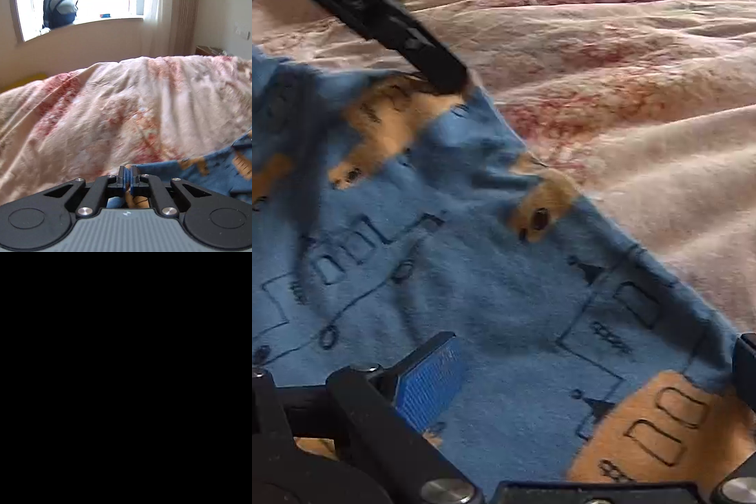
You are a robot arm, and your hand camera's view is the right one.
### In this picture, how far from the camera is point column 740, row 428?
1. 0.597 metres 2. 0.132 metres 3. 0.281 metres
2

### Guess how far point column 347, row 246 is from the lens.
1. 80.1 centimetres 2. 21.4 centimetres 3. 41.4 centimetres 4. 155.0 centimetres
2

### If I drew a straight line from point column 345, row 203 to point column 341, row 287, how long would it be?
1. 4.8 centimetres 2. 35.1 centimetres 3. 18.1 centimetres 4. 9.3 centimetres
1

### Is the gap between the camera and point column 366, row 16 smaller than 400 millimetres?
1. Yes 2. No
1

